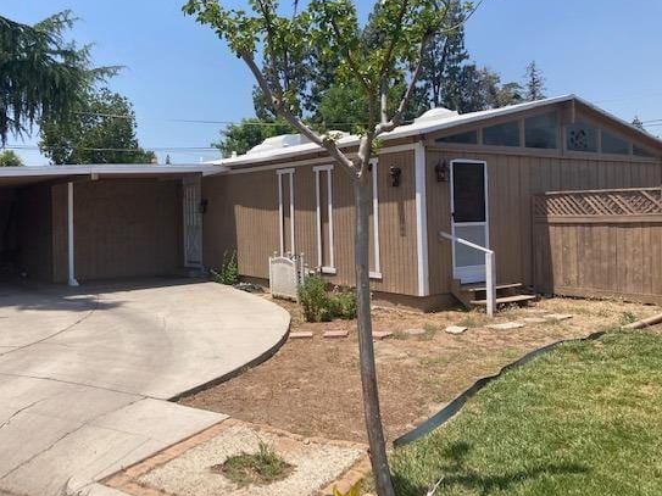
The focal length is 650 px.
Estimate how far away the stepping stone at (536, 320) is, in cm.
894.5
